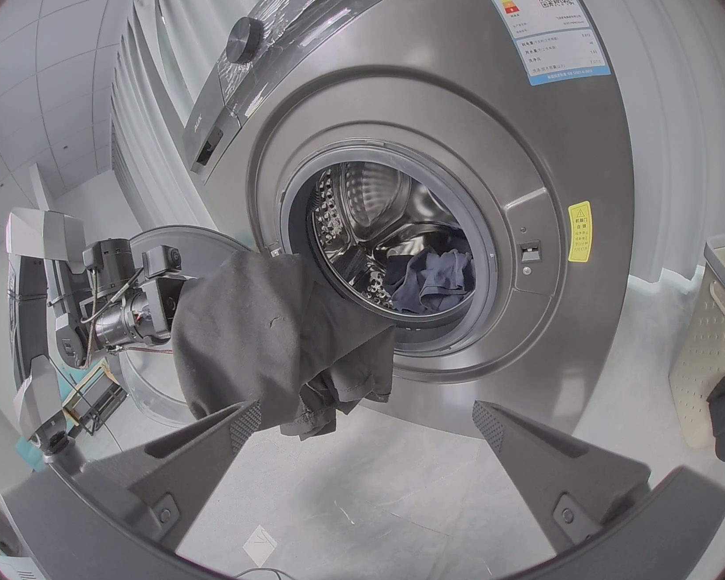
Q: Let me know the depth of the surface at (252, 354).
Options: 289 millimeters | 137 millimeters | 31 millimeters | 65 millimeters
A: 137 millimeters
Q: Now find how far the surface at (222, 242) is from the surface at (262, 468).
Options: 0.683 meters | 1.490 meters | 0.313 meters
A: 0.683 meters
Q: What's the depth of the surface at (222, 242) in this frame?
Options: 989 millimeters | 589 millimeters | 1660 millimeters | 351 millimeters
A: 351 millimeters
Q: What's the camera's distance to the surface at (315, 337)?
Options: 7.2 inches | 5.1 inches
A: 7.2 inches
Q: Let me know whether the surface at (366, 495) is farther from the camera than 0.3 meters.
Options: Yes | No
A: Yes
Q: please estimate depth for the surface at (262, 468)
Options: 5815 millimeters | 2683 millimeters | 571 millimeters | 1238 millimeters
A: 571 millimeters
